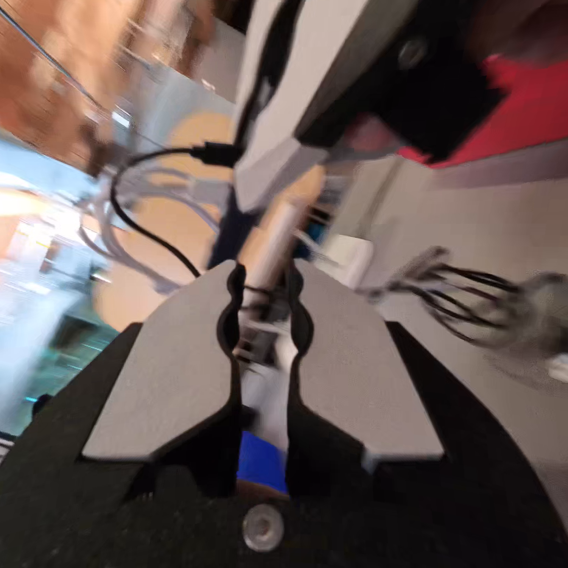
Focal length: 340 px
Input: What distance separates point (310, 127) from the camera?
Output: 96 mm
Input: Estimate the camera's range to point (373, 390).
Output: 75 mm
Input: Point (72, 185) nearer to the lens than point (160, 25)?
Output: Yes
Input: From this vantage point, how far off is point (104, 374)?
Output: 76 mm
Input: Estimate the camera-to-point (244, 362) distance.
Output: 969 mm
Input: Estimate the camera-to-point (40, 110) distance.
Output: 4252 mm
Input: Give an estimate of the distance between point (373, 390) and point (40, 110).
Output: 5666 mm
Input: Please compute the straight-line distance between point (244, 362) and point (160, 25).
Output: 5595 mm
